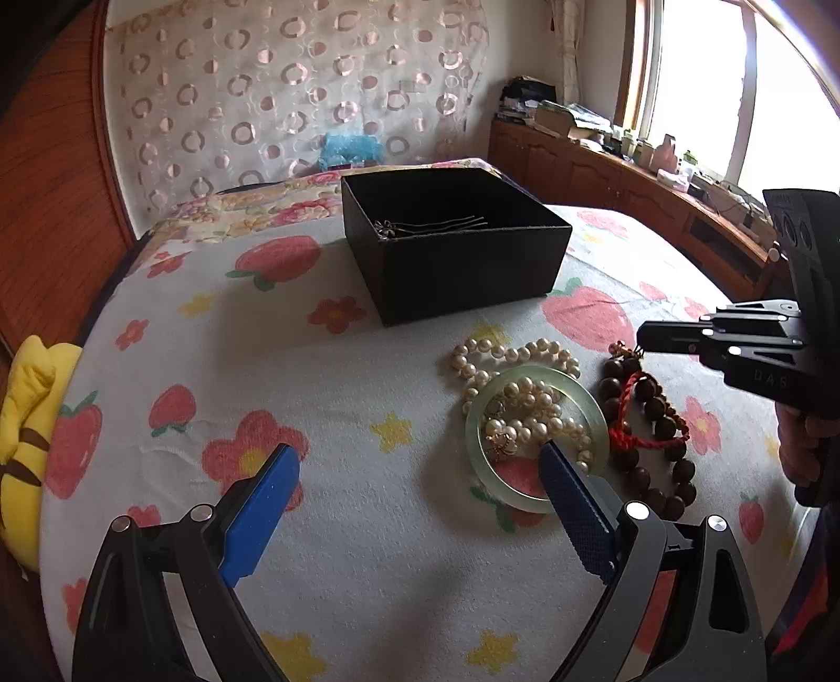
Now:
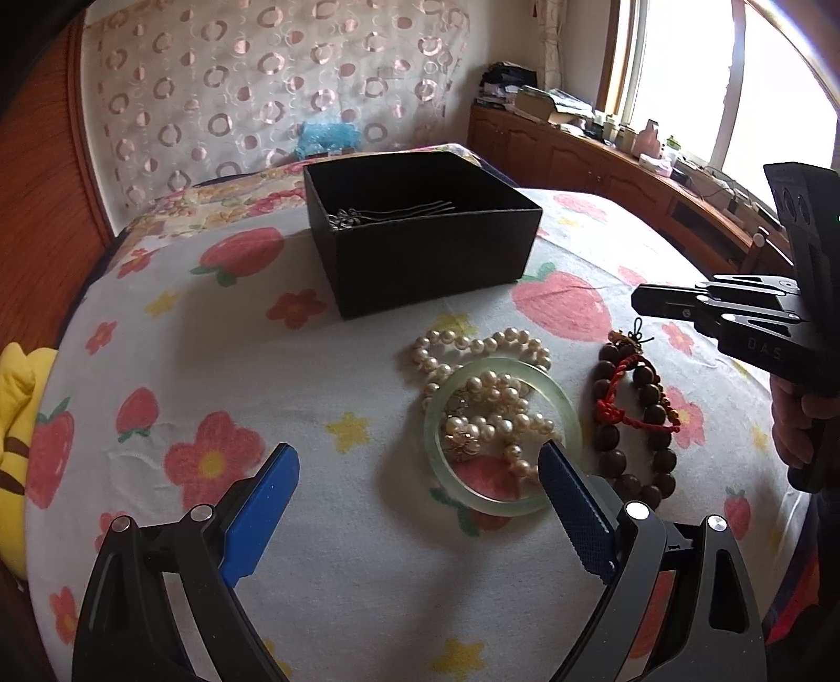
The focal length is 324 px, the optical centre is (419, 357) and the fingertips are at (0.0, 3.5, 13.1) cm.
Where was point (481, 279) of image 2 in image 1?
[513, 293]
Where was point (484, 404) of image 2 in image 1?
[520, 408]
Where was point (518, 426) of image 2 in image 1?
[552, 429]
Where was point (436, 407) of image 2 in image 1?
[477, 411]
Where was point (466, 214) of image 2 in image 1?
[502, 230]
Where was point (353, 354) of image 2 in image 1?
[394, 359]
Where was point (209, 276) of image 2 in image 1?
[246, 280]
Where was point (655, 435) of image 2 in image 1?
[669, 450]
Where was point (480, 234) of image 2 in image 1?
[515, 249]
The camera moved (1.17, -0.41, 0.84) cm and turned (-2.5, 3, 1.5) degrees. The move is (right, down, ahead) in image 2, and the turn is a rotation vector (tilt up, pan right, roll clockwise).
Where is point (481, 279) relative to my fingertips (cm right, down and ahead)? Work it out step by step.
Same point in image 1: (513, 293)
Lens distortion: too large to triangulate
Estimated depth ~ 20.0 cm
Right of the camera ~ 4.0 cm
Down from the camera ~ -4.9 cm
Offset = (right, down, depth) - fingertips = (4.0, -4.9, 20.0) - (0.0, 3.5, 13.1) = (4.0, -8.4, 6.9) cm
Between the fingers? no
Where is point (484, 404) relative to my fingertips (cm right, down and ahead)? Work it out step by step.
Same point in image 1: (520, 408)
Lens distortion: too large to triangulate
Estimated depth ~ 14.0 cm
Right of the camera = (x - centre x) * depth / focal length = (484 - 419) * 14.0 / 324 = 2.8 cm
Down from the camera = (y - centre y) * depth / focal length = (404 - 357) * 14.0 / 324 = 2.0 cm
Offset = (right, down, depth) - fingertips = (2.8, 2.0, 14.0) - (0.0, 3.5, 13.1) = (2.8, -1.5, 0.9) cm
Between the fingers? maybe
